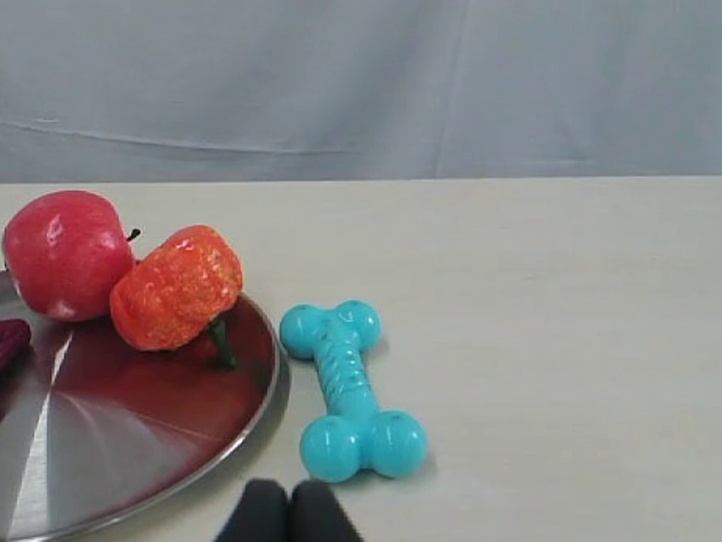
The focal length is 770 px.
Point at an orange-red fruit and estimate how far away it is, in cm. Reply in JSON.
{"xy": [175, 288], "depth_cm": 43.6}
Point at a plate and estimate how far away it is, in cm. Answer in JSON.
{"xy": [8, 486], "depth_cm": 38.0}
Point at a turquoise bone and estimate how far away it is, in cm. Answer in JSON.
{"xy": [349, 389], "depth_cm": 38.9}
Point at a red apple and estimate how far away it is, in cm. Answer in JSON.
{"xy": [66, 255], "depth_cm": 46.0}
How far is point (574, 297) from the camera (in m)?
0.501
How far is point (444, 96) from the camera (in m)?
0.980
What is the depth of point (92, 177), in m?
1.075
